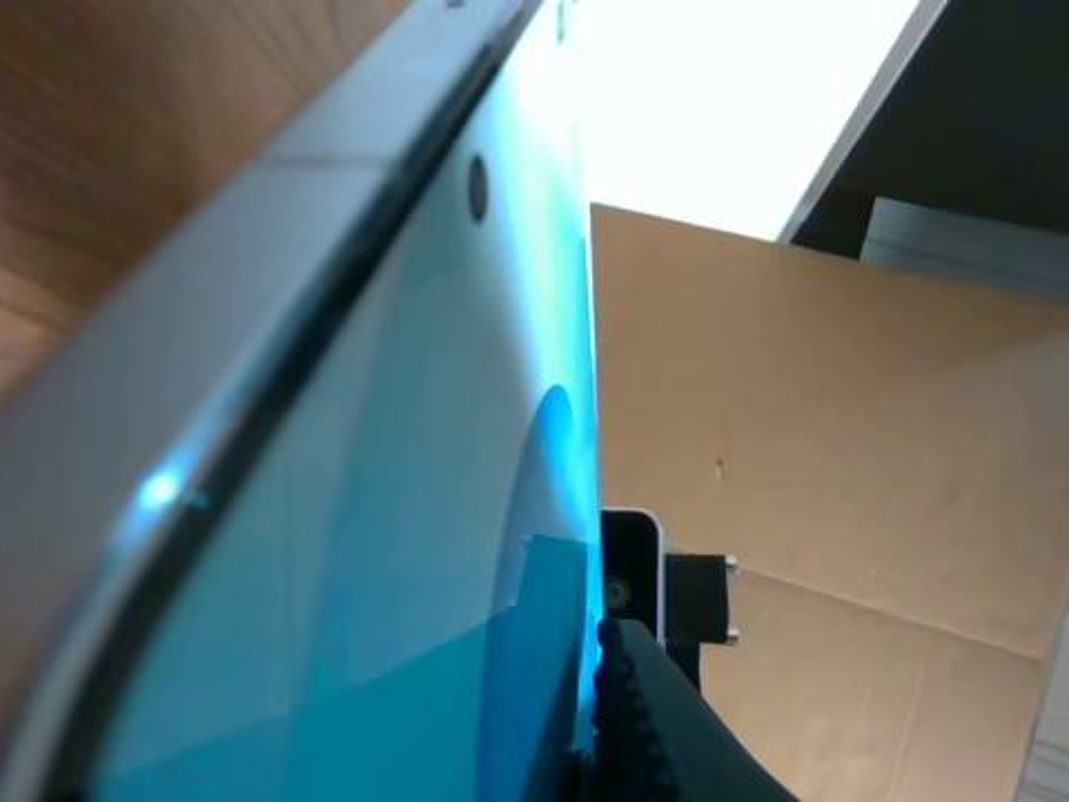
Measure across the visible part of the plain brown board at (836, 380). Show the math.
Actual size: about 40.9 cm
Endpoints: (794, 581), (861, 265)
Size in pixels = sqrt((861 - 794)^2 + (581 - 265)^2) = 323 px
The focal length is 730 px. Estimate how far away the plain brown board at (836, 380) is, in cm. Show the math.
Distance = focal length * actual size / size in pixels = 730 * 40.9 / 323 = 92.4 cm
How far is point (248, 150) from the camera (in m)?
0.432
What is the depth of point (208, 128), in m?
0.392
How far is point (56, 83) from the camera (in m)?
0.296
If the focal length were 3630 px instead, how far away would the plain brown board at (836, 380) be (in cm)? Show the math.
Distance = focal length * actual size / size in pixels = 3630 * 40.9 / 323 = 459.7 cm
